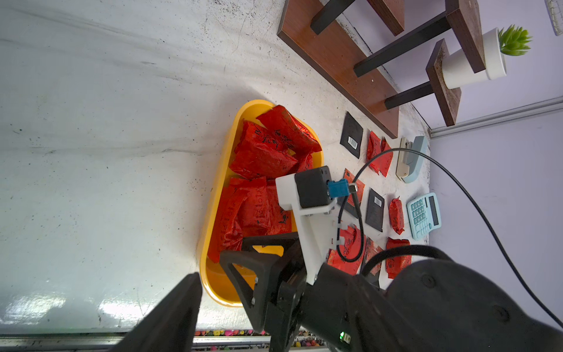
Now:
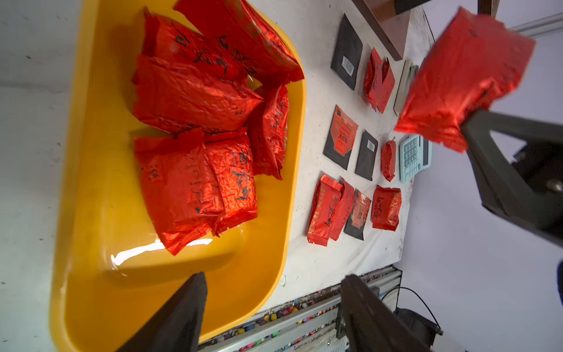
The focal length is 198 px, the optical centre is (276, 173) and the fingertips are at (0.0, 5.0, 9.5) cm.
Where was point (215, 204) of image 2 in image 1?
[267, 221]
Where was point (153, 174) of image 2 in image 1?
[237, 198]
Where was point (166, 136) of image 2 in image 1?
[245, 179]
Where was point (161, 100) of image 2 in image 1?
[246, 160]
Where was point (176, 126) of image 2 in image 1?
[251, 174]
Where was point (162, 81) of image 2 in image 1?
[251, 151]
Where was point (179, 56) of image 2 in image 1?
[256, 139]
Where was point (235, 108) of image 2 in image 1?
[283, 165]
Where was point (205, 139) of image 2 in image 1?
[264, 183]
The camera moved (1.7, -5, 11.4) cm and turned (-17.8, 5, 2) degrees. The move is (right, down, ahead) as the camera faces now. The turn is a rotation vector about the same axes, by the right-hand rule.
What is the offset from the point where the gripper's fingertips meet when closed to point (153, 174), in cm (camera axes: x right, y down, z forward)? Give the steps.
In image 1: (237, 198)
Lens distortion: small
Without the rotation = (237, 198) rotated by (17.8, -5, -2) degrees = (218, 137)
Disparity in x = 218 − 153 = 65 px
Pixels from centre = 218 − 276 = -58 px
Depth = (focal length × move right − pixels from centre × move ahead) ÷ disparity = (198 × 1.7 − (-58) × 11.4) ÷ 65 = (336.6 − (-661.2)) ÷ 65 = 997.8 ÷ 65 = 15.4 cm
Right of the camera = (x − centre x) × depth ÷ focal length = (153 − 276) × 15.4 ÷ 198 = -9.6 cm
Down from the camera = (y − centre y) × depth ÷ focal length = (174 − 173) × 15.4 ÷ 198 = 0.1 cm
Offset = (right, down, depth) − fingertips = (-9.6, 0.1, 15.4) − (0.0, 5.0, 9.5) = (-9.6, -4.9, 5.9) cm
Between the fingers? no
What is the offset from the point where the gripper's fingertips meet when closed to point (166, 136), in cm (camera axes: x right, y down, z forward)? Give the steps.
In image 1: (245, 179)
Lens distortion: small
Without the rotation = (245, 179) rotated by (17.8, -5, -2) degrees = (224, 117)
Disparity in x = 224 − 166 = 58 px
Pixels from centre = 224 − 276 = -52 px
Depth = (focal length × move right − pixels from centre × move ahead) ÷ disparity = (198 × 1.7 − (-52) × 11.4) ÷ 58 = (336.6 − (-592.8)) ÷ 58 = 929.4 ÷ 58 = 16.0 cm
Right of the camera ≈ -8.9 cm
Down from the camera ≈ -2.8 cm
Offset = (right, down, depth) − fingertips = (-8.9, -2.8, 16.0) − (0.0, 5.0, 9.5) = (-8.9, -7.8, 6.5) cm
Between the fingers? no
